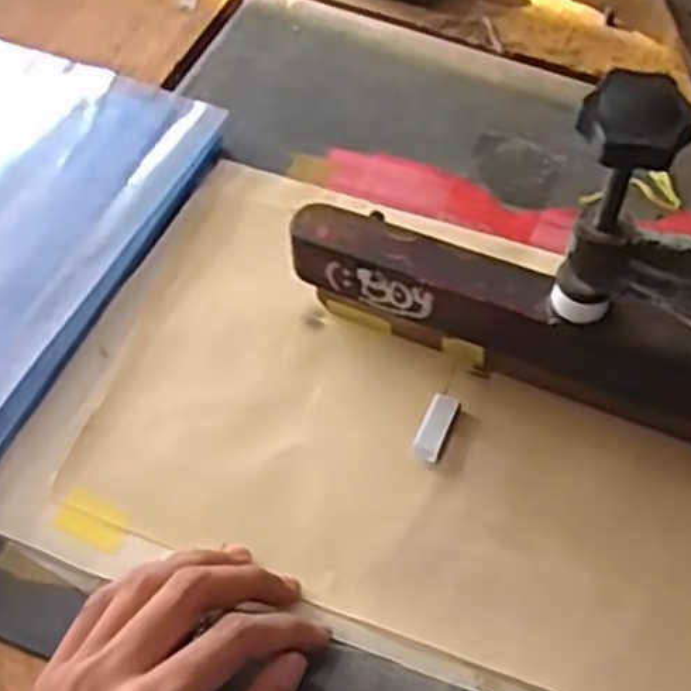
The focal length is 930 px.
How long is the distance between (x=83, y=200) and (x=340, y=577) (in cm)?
23.0

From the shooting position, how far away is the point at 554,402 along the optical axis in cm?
42.3

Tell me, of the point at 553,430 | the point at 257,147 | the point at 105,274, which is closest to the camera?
the point at 553,430

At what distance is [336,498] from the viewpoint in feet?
1.30

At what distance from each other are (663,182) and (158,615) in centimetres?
33.6

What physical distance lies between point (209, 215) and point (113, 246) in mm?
54

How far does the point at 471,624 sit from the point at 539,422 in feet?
0.33

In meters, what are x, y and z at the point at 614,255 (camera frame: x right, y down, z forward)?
(0.097, -0.032, 0.334)

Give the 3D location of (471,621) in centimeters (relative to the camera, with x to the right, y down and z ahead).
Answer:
(5.1, 11.2, 36.6)

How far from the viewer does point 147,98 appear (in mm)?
532

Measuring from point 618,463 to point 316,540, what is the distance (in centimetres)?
13.8

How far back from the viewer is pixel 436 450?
397 millimetres

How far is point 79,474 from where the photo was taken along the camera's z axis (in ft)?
1.34

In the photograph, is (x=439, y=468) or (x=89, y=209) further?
(x=89, y=209)

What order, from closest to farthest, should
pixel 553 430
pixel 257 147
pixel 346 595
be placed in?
pixel 346 595 < pixel 553 430 < pixel 257 147

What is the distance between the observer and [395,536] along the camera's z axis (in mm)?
386

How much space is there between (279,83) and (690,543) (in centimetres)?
32.9

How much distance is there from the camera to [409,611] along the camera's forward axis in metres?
0.37

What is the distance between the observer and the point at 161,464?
16.01 inches

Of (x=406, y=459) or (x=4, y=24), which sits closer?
(x=406, y=459)

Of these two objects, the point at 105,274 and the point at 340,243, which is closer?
the point at 340,243

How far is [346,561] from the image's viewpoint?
0.38m

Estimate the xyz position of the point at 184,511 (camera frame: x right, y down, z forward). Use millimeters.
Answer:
(-67, 70, 394)
